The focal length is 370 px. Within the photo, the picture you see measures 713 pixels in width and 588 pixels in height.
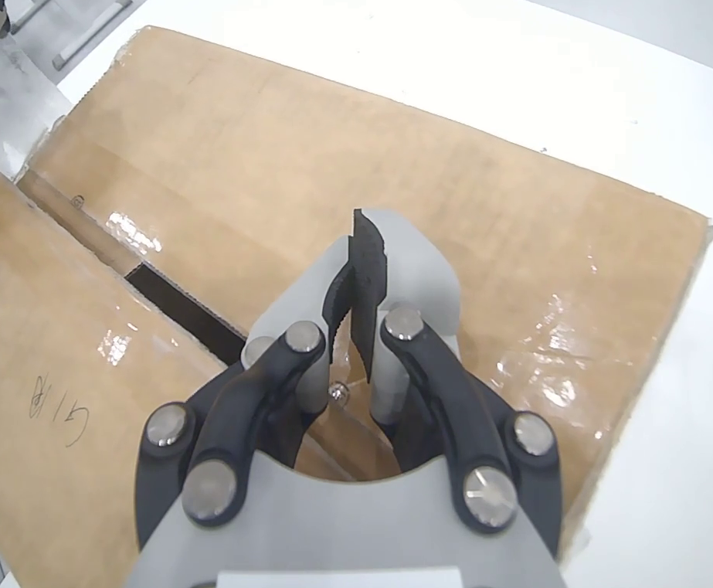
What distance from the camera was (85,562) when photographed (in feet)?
0.432

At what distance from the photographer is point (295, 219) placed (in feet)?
0.493

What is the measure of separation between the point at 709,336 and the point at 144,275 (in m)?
0.336

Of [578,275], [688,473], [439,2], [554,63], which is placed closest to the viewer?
[578,275]

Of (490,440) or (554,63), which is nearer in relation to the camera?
(490,440)

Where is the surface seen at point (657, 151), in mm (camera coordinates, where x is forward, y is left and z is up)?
(267, -237, 110)

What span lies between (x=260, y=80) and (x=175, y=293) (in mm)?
111

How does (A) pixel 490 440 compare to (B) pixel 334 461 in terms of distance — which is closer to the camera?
(A) pixel 490 440

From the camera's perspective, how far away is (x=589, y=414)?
0.352 feet

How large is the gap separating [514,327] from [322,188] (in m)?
0.090

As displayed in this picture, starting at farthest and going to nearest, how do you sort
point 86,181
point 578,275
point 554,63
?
1. point 554,63
2. point 86,181
3. point 578,275

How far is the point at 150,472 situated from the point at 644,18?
4.922 feet

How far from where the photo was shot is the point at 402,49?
0.354m

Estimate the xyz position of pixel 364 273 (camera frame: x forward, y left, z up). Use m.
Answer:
(0.106, -0.002, 0.006)

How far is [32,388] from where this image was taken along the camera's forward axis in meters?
0.155

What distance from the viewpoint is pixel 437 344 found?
0.277ft

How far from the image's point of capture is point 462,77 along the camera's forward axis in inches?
12.90

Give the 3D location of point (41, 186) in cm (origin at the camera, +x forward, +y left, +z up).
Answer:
(19.5, 17.7, 5.9)

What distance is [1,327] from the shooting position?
168 mm

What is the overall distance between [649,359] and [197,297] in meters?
0.158

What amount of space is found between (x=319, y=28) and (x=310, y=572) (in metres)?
0.486

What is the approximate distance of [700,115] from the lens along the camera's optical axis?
0.263m
